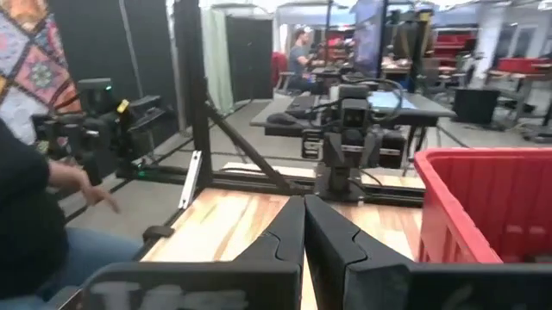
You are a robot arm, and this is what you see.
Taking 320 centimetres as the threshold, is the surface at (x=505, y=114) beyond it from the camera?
yes
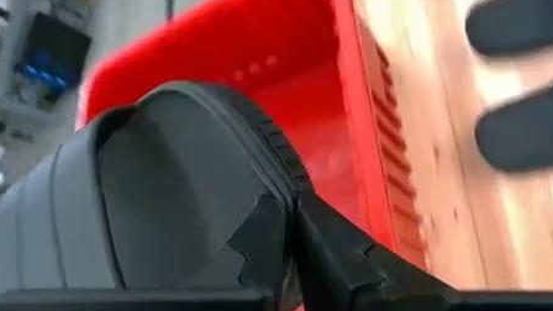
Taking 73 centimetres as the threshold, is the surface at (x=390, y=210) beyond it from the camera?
no
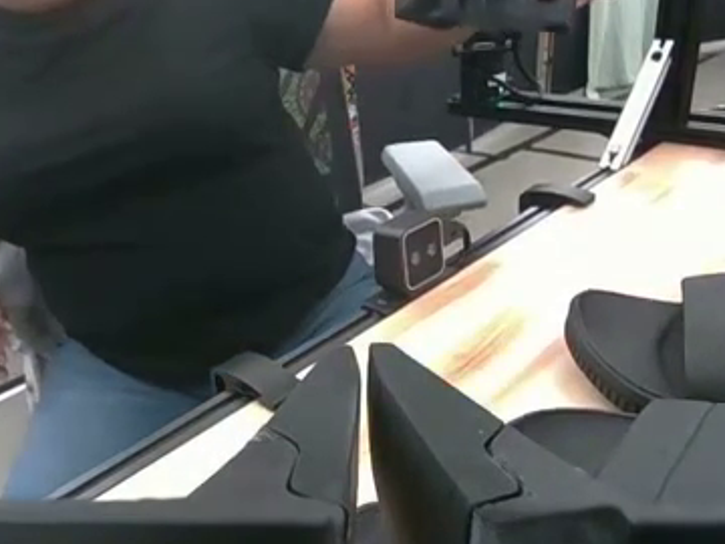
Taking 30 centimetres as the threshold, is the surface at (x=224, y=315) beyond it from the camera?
yes
